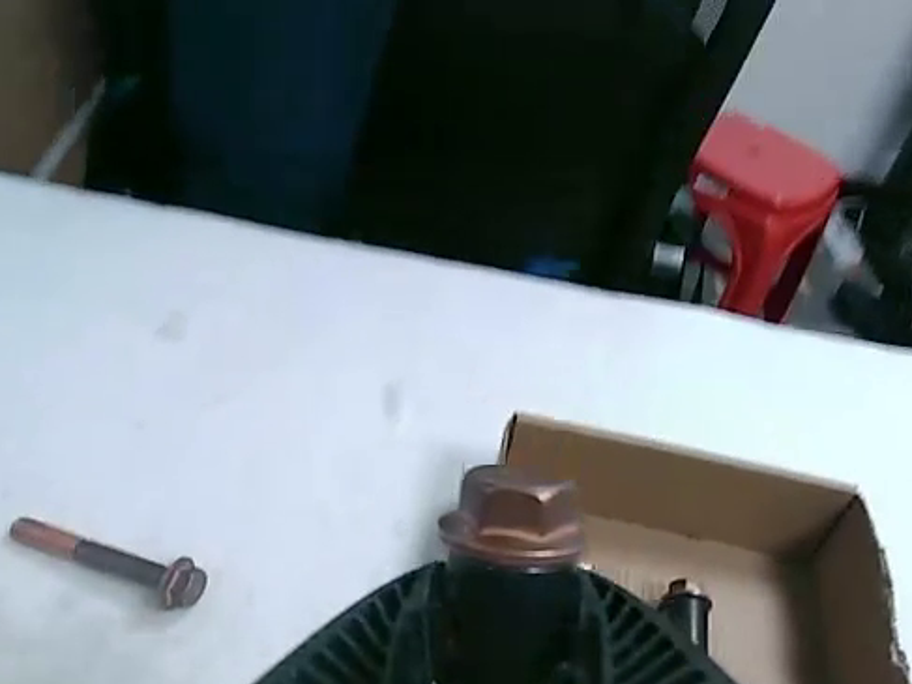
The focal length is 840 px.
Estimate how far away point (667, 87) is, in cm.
59.0
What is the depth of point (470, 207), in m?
0.641
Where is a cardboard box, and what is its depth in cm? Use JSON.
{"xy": [779, 548], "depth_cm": 36.6}
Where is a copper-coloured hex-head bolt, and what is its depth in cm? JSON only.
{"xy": [176, 581], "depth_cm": 29.5}
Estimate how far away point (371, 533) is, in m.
0.339
